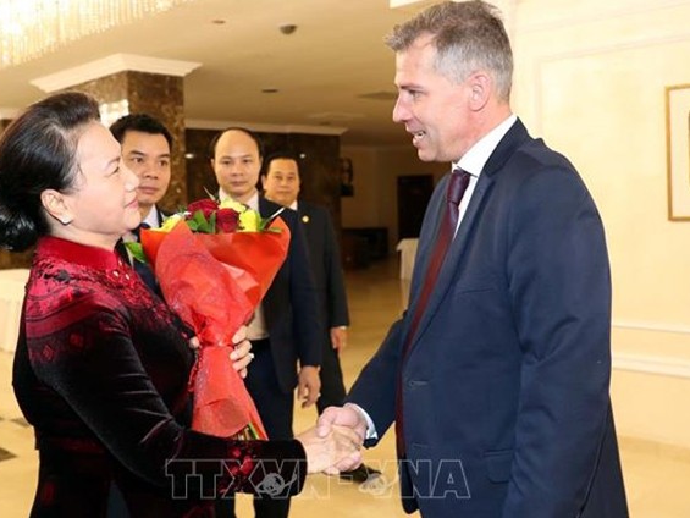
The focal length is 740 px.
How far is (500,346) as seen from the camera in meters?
1.48

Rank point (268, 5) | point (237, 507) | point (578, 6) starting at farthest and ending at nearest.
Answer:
point (268, 5)
point (578, 6)
point (237, 507)

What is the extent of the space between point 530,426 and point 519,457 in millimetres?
66

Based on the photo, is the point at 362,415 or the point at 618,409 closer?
the point at 362,415

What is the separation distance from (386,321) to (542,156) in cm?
846

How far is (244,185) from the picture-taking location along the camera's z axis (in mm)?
3355

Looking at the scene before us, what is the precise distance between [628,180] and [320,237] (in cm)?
213

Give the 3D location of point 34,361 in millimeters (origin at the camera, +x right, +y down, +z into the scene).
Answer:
(-590, 194, 1381)

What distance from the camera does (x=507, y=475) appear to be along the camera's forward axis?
1.51m

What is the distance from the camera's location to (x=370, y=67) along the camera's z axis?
357 inches

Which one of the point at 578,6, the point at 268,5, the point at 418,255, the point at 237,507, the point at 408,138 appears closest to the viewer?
the point at 418,255

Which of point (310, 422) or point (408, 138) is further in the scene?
point (408, 138)

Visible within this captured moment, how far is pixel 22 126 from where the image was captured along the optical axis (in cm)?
145

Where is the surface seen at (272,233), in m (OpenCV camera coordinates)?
(-0.18, -0.06, 1.82)

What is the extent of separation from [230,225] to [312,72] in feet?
26.1

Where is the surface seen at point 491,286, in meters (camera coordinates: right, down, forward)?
(0.29, 0.05, 1.45)

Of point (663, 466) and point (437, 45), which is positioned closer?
point (437, 45)

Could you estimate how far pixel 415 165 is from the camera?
22.3 meters

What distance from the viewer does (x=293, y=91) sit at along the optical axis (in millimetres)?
10886

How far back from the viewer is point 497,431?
1.51 m

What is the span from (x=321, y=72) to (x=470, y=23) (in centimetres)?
812

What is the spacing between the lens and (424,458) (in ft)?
5.23

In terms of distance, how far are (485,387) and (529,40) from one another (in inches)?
169
